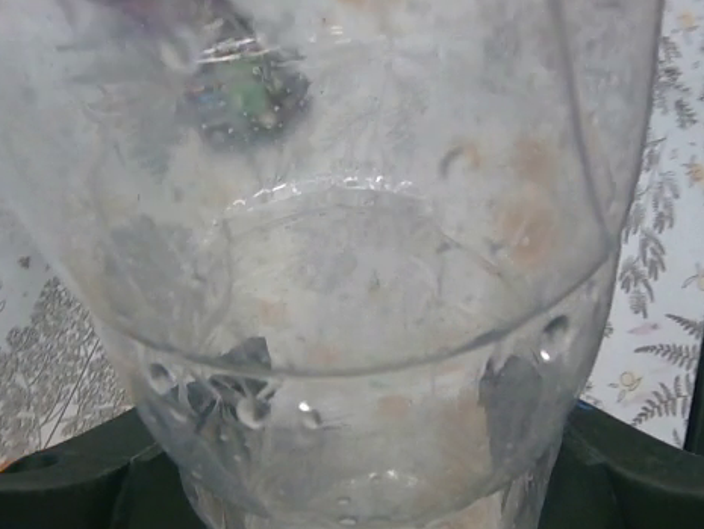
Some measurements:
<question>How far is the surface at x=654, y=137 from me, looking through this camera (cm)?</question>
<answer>33.3 cm, roughly.</answer>
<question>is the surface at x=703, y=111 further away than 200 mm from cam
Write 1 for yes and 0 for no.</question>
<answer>1</answer>
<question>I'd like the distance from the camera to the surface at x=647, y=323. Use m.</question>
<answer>0.309 m from the camera.</answer>
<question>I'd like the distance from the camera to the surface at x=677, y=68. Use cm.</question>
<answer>I'd estimate 34.4 cm.</answer>
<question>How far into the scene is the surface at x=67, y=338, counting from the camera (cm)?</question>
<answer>It's about 27.8 cm away.</answer>
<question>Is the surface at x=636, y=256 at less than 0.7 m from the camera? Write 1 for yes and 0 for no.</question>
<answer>1</answer>
